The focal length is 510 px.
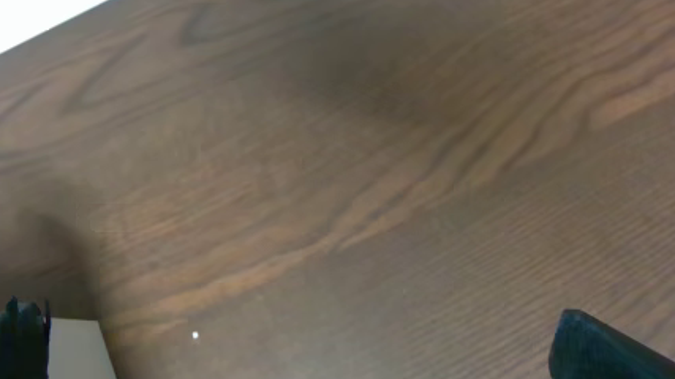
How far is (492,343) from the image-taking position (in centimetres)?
39.1

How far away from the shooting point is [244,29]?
0.492 meters

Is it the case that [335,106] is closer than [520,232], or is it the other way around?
[520,232]

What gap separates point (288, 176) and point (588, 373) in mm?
369

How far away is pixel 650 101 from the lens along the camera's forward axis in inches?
16.82

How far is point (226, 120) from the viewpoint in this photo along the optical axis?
0.466 meters

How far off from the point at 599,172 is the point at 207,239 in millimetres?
322

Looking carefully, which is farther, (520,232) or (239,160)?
(239,160)

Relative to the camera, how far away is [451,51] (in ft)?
1.508

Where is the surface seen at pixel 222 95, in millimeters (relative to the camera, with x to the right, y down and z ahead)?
(-110, -89, 474)

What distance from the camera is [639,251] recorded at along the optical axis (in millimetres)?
397

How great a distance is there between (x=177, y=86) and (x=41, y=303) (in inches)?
9.15

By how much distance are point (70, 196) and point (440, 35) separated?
37.3 cm

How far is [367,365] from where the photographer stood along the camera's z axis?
0.396m

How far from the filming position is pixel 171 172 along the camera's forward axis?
0.458m

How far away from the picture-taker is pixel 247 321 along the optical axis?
0.414 m

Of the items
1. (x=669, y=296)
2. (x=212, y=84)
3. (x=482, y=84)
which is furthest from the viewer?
(x=212, y=84)

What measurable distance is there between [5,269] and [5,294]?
2.3cm

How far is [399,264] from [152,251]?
8.30 inches

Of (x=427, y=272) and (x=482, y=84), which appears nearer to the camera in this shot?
(x=427, y=272)

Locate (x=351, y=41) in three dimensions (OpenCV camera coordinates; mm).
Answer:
(13, -138, 474)

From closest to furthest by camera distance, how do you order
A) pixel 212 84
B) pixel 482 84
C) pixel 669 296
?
pixel 669 296 → pixel 482 84 → pixel 212 84

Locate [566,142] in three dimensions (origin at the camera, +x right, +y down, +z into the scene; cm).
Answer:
(18.3, -3.8, 42.5)
